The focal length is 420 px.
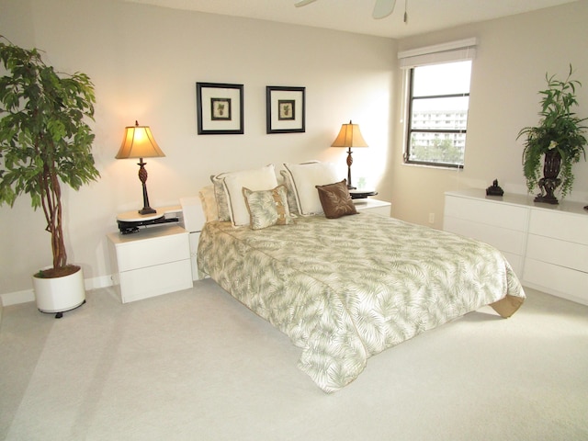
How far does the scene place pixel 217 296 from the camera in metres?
3.68

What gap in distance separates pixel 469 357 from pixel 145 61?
3.57 meters

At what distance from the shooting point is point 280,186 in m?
3.85

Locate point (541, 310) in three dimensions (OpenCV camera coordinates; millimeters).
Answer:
(1968, 712, 3309)

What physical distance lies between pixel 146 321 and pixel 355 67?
370 cm

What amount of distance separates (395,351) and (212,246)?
1.75 m

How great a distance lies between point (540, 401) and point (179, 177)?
3.41m

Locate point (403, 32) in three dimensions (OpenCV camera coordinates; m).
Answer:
(1.29, -2.21, 4.90)

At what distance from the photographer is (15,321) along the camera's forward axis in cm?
321

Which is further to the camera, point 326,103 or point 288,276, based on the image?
point 326,103

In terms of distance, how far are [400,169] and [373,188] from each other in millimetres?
454

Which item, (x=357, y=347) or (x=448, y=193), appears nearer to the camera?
(x=357, y=347)

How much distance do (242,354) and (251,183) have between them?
1589 mm

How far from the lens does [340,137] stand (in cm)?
484

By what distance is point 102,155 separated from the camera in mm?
3717

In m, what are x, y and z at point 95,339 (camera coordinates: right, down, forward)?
(-1.40, 0.84, 2.94)

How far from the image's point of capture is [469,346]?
2.79 m

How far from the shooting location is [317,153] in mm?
4984

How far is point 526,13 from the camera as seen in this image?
13.1 ft

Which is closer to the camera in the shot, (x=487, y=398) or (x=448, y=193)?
(x=487, y=398)

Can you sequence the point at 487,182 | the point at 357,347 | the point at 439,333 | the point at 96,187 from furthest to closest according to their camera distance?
the point at 487,182, the point at 96,187, the point at 439,333, the point at 357,347

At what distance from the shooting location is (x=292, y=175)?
13.3 feet

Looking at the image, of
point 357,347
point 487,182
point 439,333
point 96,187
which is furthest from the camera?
point 487,182
